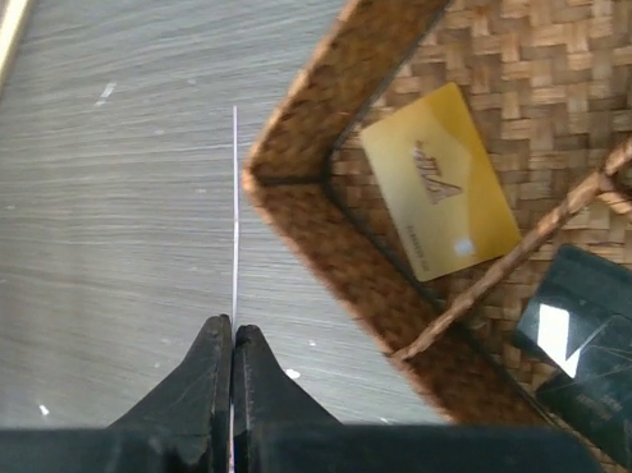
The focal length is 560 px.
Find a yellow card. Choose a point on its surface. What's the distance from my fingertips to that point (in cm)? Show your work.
Where the fingertips would meet: pixel (234, 331), depth ≈ 14.9 cm
Yellow card: pixel (453, 219), depth ≈ 27.0 cm
Ahead = object depth - fingertip depth = 27.0 - 14.9 = 12.1 cm
Right of the fingertips ≈ 10.5 cm
Down from the fingertips ≈ -4.0 cm
Total distance = √(ahead² + right² + down²) = √(12.1² + 10.5² + (-4.0)²) = 16.5 cm
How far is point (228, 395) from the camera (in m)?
0.092
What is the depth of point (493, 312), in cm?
26.7
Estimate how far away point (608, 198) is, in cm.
16.9
